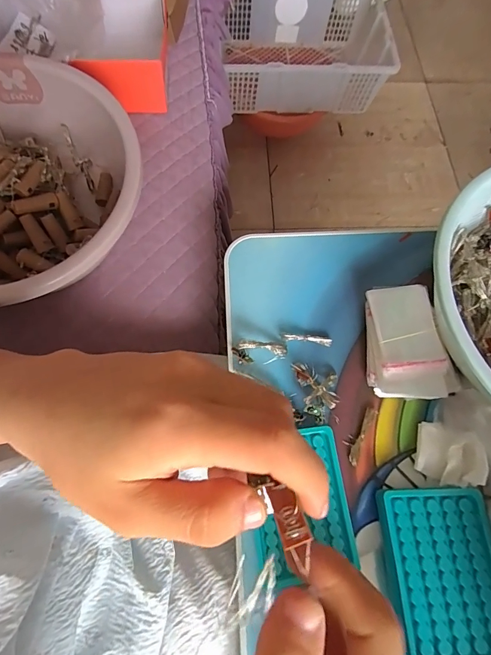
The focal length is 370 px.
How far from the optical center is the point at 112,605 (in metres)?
0.360

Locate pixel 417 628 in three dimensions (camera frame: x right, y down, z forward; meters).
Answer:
(0.146, 0.253, 0.349)

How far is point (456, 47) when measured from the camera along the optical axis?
123.9cm

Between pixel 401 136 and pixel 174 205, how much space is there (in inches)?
36.74

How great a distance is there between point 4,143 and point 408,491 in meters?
0.666

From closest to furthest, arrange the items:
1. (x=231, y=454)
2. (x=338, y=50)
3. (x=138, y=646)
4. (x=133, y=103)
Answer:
(x=231, y=454) < (x=138, y=646) < (x=133, y=103) < (x=338, y=50)

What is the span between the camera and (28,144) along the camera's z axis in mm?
495

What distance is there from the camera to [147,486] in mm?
135

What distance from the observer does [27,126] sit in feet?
1.666

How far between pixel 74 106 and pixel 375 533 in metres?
0.635

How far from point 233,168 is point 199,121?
0.485 meters

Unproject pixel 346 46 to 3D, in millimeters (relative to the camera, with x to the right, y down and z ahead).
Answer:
(300, -834, 1006)

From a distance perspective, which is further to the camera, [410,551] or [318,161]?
[318,161]

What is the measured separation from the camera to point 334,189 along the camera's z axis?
1085 millimetres

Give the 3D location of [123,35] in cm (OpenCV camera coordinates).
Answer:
(-22.0, -52.7, 59.7)

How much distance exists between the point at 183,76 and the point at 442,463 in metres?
0.704

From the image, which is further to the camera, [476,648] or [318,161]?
[318,161]

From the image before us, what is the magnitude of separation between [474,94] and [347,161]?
51.5 cm

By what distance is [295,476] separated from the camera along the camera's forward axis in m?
0.124

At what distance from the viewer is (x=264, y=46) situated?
1007mm

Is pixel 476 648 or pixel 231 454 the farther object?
pixel 476 648

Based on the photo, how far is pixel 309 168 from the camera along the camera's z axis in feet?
3.534

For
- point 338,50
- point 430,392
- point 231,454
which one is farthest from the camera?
point 338,50
